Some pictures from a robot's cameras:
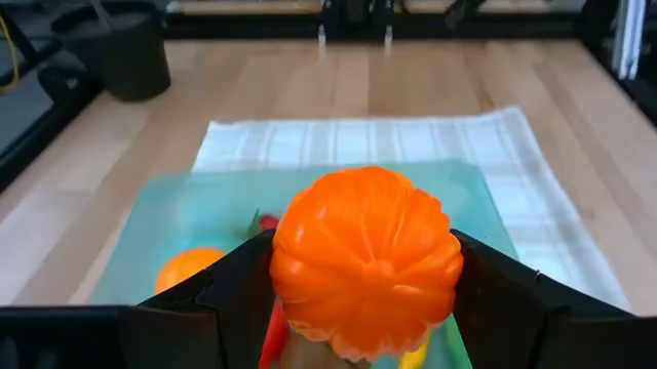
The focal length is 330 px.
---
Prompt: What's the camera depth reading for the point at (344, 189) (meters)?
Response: 0.081m

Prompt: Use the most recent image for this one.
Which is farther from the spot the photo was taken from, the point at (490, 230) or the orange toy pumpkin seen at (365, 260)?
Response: the point at (490, 230)

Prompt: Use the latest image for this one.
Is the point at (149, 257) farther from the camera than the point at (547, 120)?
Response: no

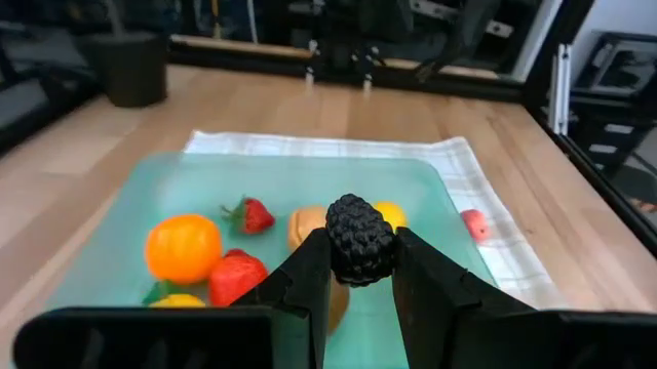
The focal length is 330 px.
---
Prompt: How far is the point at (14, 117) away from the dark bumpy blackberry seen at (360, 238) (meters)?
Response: 0.519m

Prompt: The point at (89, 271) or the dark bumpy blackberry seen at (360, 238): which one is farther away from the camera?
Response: the point at (89, 271)

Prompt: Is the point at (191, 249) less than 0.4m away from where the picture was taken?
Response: yes

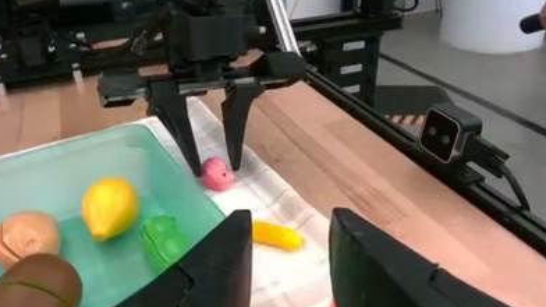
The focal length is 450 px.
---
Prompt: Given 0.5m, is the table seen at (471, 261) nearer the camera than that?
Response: yes

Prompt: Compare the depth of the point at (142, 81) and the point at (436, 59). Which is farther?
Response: the point at (436, 59)

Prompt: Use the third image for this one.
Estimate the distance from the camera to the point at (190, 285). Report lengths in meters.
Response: 0.068m

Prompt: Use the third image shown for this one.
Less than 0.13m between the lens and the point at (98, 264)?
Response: no

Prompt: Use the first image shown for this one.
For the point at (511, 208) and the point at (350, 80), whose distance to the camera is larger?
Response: the point at (350, 80)

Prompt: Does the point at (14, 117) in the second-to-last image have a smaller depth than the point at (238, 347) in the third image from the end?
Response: no

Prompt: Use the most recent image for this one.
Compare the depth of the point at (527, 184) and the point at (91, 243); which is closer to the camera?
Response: the point at (91, 243)

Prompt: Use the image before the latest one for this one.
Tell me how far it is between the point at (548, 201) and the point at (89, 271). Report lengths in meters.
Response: 0.457m

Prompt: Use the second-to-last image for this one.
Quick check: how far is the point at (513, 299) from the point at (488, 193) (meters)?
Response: 0.351m

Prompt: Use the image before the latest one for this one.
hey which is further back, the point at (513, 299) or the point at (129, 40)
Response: the point at (129, 40)

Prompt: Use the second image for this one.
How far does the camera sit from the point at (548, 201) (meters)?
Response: 0.399m

